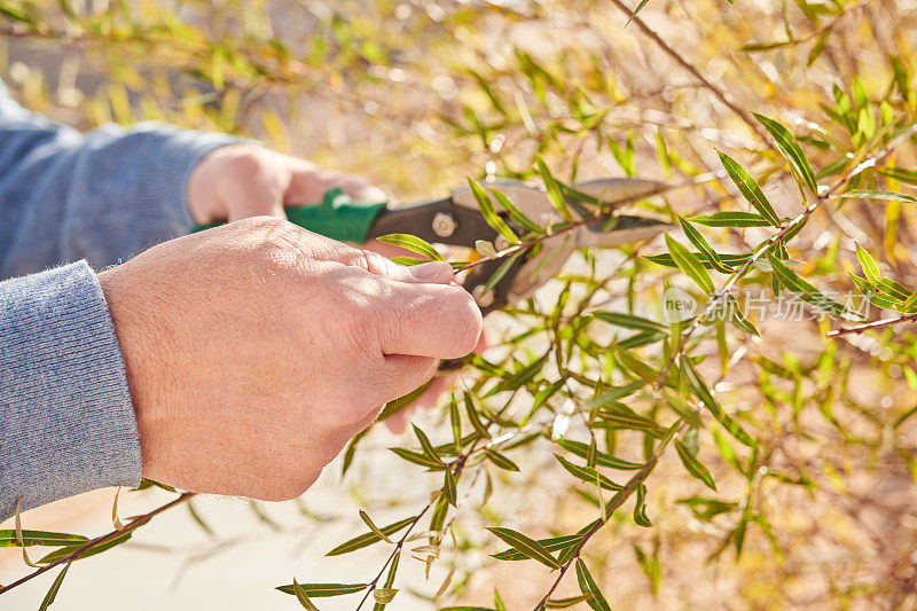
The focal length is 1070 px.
| gripper opening for the metal shear blade at x=565, y=240 (mm) | 25 |
| gripper opening for the green shear handle at x=331, y=217 (mm) | 18 |
| distance camera to the green shear handle at x=331, y=217 (mm) | 408 |
